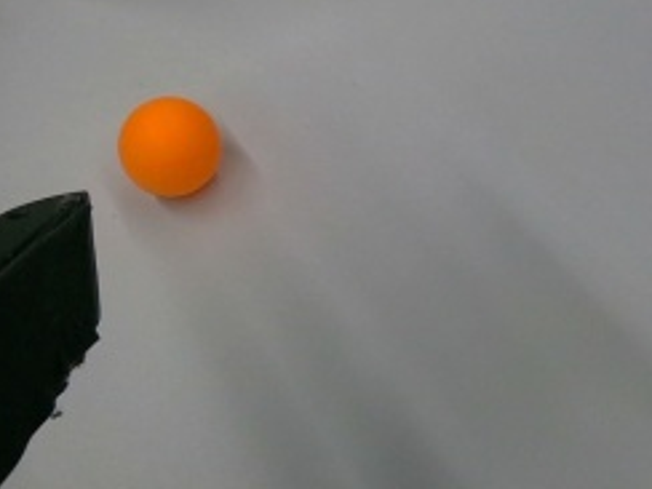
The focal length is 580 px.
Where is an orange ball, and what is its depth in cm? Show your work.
Pixel: (169, 134)
Edge pixels: (134, 110), (206, 182)
Size in pixels = sqrt((206 - 134)^2 + (182 - 110)^2) = 102 px
True size: about 3.9 cm
Distance from the camera = focal length * true size / size in pixels = 580 * 3.9 / 102 = 22.2 cm
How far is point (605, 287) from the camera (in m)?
0.217
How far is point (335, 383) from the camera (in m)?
0.199
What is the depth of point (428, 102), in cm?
27.1
